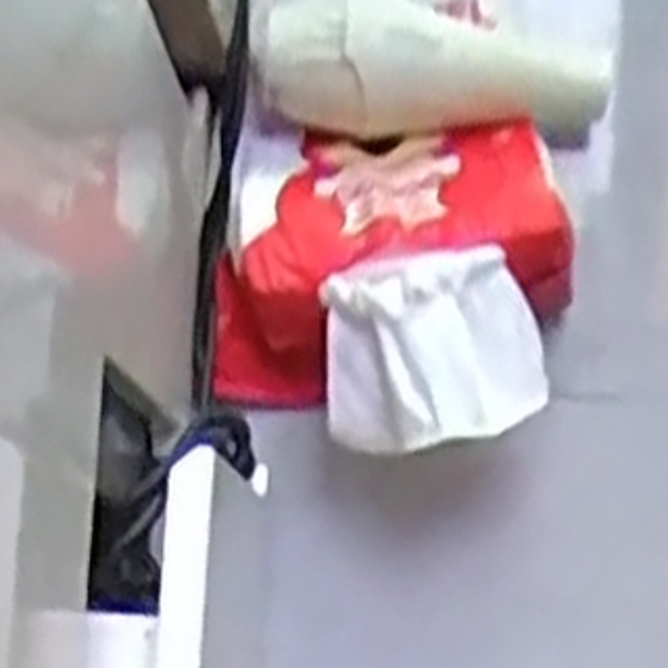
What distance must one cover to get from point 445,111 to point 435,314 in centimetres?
18.1

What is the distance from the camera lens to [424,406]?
976mm

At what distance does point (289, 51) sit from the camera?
113.5cm

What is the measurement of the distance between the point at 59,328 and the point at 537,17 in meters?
0.42

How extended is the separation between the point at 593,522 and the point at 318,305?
23.8cm

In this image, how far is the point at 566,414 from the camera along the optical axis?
1.09 metres

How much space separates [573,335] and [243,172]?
9.90 inches

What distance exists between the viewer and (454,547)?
106.1 cm

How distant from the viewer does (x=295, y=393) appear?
105.6cm

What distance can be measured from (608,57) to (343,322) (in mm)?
305

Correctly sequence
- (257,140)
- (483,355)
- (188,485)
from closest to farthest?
1. (188,485)
2. (483,355)
3. (257,140)

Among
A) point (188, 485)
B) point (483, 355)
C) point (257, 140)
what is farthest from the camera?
point (257, 140)

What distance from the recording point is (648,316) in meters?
1.12

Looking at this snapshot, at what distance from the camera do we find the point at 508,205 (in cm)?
104.9

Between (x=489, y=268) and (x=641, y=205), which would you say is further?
(x=641, y=205)

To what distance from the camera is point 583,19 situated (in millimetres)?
1178

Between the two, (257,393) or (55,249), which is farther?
(55,249)

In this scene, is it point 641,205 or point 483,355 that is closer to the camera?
point 483,355

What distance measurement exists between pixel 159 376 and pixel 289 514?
0.12 meters

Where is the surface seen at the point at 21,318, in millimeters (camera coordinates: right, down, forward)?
(-230, -11, 1180)

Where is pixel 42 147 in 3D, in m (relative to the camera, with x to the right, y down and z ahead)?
(-0.226, -0.144, 1.258)

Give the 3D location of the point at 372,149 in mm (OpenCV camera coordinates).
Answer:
(27, -129, 1151)

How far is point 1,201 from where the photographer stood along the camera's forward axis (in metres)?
1.14
